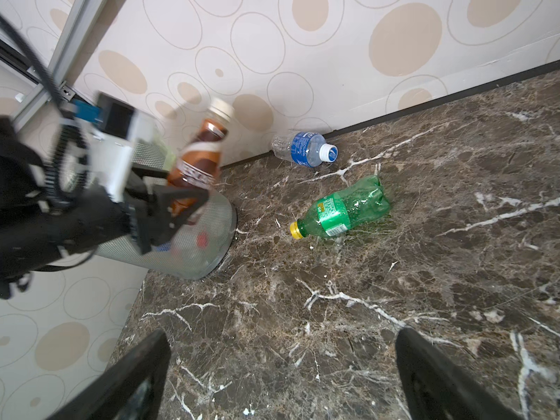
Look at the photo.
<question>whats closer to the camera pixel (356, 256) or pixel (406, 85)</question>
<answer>pixel (356, 256)</answer>
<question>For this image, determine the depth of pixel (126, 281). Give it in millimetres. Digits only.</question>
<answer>735</answer>
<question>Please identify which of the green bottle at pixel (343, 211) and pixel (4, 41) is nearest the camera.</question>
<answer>green bottle at pixel (343, 211)</answer>
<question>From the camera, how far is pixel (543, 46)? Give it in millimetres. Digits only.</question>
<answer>329</answer>
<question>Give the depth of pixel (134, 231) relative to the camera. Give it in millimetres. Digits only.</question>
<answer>254</answer>
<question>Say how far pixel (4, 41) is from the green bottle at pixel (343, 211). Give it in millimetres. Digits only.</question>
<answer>844</answer>
